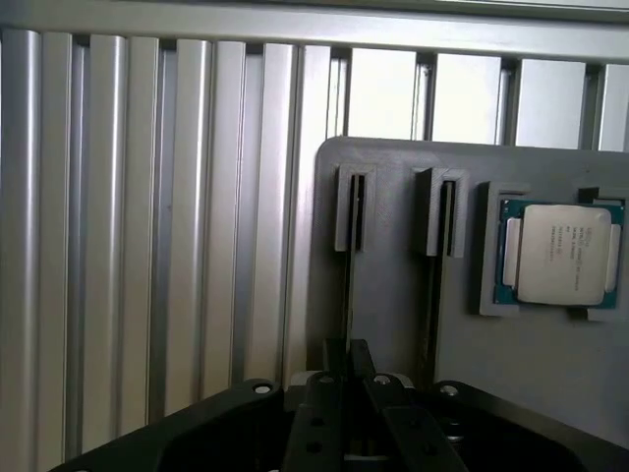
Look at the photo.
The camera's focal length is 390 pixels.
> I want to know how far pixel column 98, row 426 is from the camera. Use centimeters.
18.5
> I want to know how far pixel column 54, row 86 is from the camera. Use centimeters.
17.8
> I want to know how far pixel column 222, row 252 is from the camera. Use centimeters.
18.3
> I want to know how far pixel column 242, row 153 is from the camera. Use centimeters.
18.2
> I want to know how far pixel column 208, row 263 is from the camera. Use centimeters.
18.3
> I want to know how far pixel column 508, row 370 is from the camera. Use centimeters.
17.8
